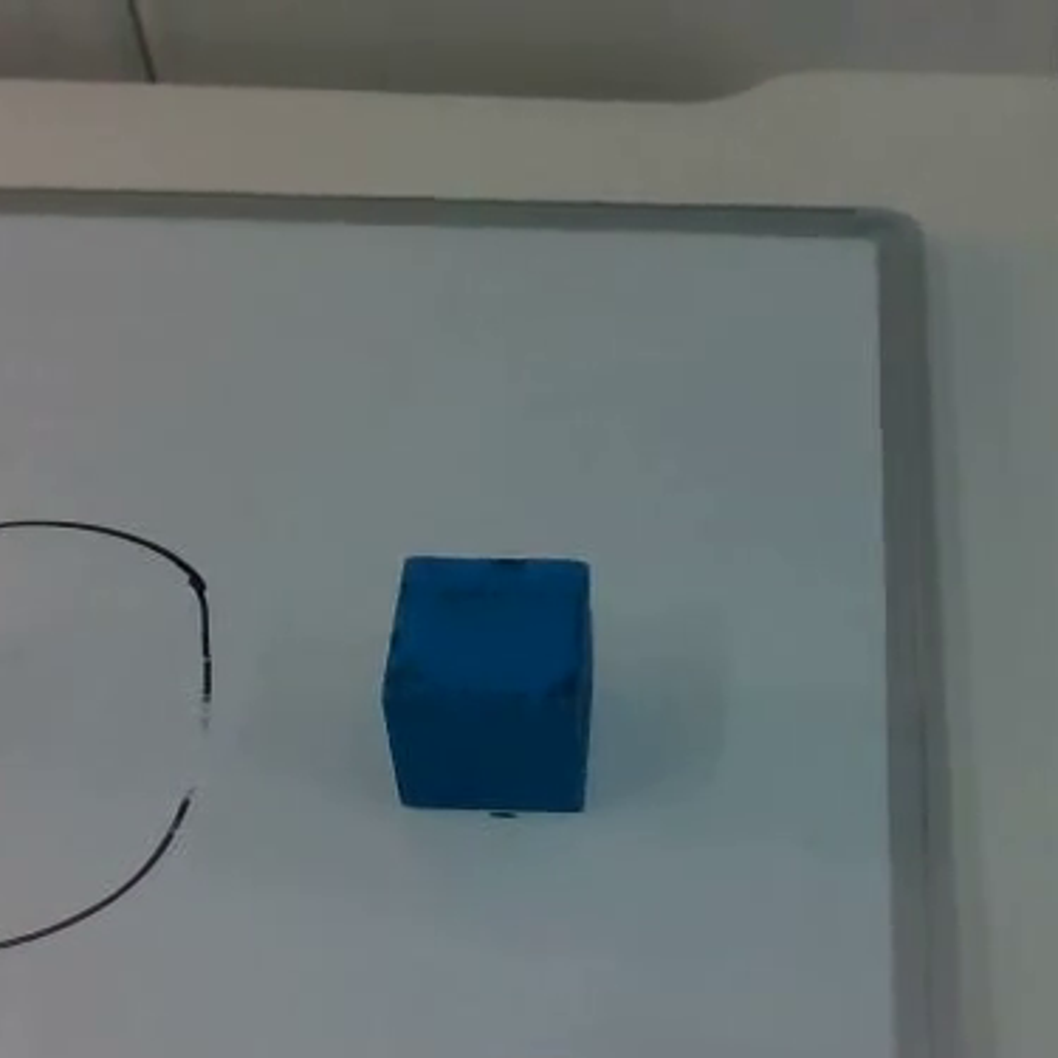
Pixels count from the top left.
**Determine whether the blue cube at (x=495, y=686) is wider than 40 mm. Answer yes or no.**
Yes.

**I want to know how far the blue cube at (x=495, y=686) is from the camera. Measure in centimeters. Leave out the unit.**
42.6

